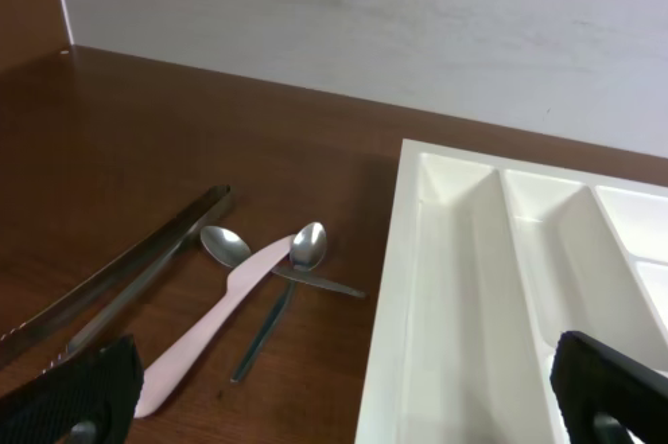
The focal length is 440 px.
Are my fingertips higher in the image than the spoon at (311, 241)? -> No.
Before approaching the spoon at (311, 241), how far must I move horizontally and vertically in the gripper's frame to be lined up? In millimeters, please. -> 29 millimeters to the left / 99 millimeters down.
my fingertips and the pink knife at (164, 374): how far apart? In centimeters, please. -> 19.8 centimeters.
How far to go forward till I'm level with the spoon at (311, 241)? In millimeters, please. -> 212 millimeters.
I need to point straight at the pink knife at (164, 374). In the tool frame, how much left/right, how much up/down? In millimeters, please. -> 106 millimeters to the left / 126 millimeters down.
